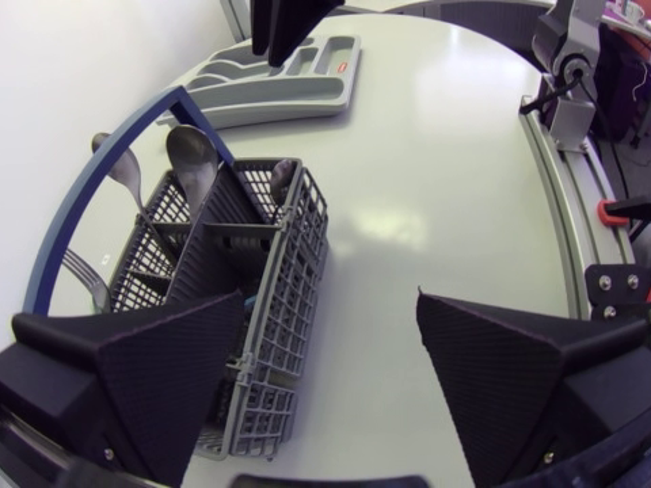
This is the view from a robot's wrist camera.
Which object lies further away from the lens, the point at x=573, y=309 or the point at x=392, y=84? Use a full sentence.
Of the two, the point at x=573, y=309 and the point at x=392, y=84, the farther is the point at x=392, y=84.
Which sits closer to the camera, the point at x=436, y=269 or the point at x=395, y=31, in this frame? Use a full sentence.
Of the point at x=436, y=269 and the point at x=395, y=31, nearest the camera position is the point at x=436, y=269.
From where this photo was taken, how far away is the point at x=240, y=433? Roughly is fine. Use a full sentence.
The distance from the camera to the point at x=240, y=433 is 15 centimetres.
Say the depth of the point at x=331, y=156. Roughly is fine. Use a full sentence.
Looking through the camera, the point at x=331, y=156 is about 40 centimetres away.
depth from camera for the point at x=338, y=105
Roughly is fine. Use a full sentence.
The distance from the camera to the point at x=338, y=105 is 41 centimetres.
